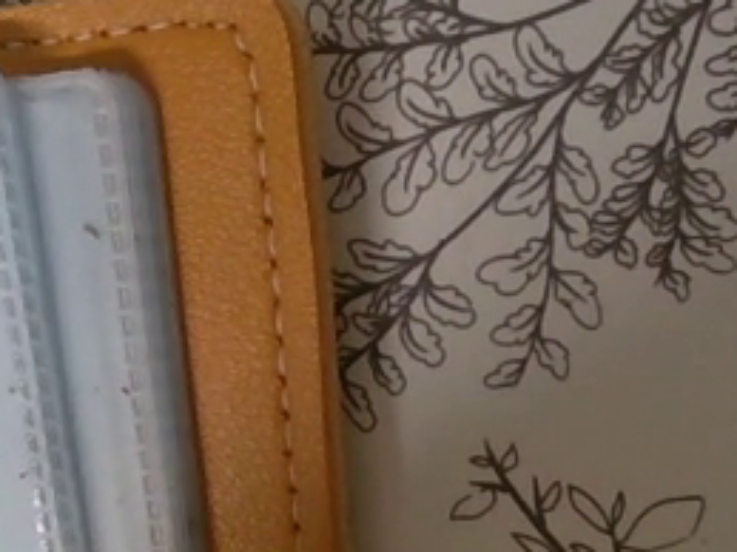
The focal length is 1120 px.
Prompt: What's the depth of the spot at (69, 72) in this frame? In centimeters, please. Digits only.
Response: 8.4

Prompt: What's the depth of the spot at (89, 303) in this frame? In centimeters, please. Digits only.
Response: 8.3

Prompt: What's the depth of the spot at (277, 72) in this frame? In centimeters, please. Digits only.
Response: 8.2

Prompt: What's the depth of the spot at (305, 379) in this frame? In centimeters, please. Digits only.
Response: 8.3

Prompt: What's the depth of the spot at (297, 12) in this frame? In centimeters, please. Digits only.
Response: 8.6

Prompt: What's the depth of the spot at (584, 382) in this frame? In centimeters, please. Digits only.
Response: 8.3

